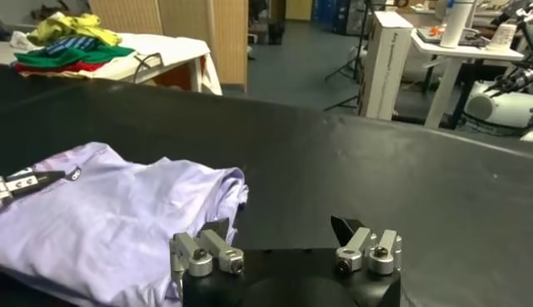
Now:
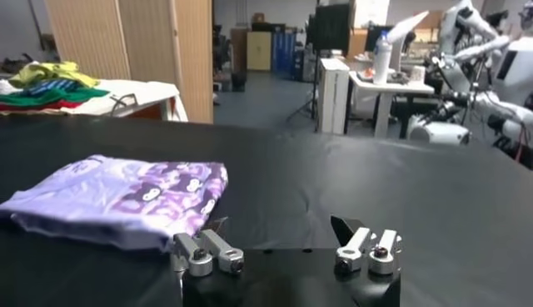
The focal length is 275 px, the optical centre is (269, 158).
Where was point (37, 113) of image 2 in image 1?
[56, 76]
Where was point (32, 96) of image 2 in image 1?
[49, 56]
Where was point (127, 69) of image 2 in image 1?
[157, 18]
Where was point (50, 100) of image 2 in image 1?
[68, 61]
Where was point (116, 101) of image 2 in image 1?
[139, 62]
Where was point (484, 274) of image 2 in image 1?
out of view
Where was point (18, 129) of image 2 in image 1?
[34, 97]
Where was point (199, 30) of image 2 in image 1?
out of view
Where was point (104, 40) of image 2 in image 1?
out of view
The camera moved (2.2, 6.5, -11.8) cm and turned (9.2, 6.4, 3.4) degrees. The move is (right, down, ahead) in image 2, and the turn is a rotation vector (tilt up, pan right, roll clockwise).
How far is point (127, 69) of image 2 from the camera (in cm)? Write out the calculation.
Same point in image 1: (157, 18)
Lens distortion: small
Corrected for the turn = (157, 18) rotated by (-9.2, -6.4, -3.4) degrees = (121, 72)
Parallax in x = 121 - 127 = -6 px, too small to triangulate
Depth by eye: about 238.7 cm
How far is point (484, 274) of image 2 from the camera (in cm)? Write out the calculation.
Same point in image 1: out of view, so can't triangulate
Depth by eye: about 30.3 cm
